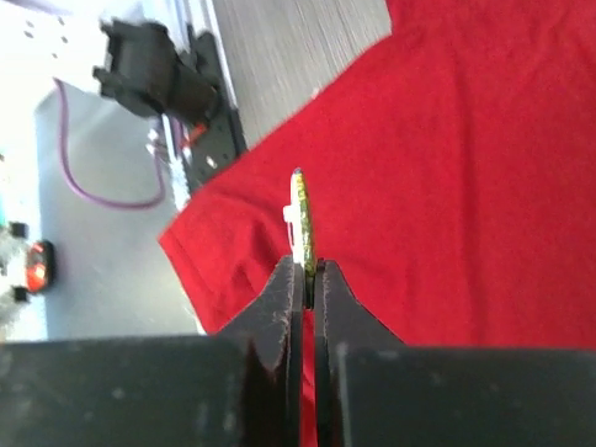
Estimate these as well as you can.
Let me know whether pixel column 466, row 235 is farther from the camera than 30 inches. True or false? -> false
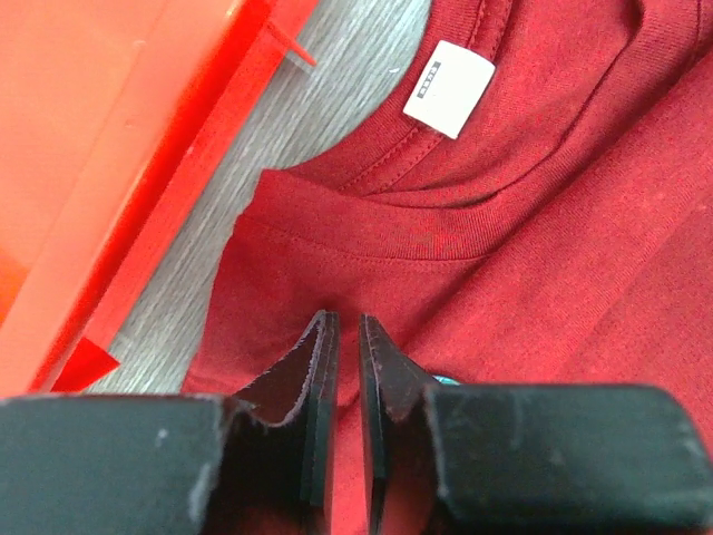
Let me know whether pixel column 222, row 40 is farther from the camera than 1.6 inches. True or false? -> true
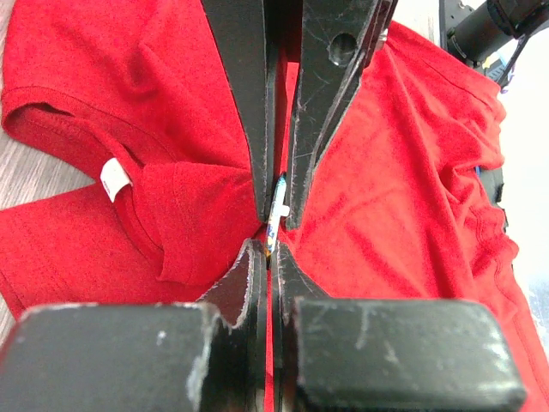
Let me know whether pixel column 116, row 279 is farther from the camera than 20 inches. True or false? -> false
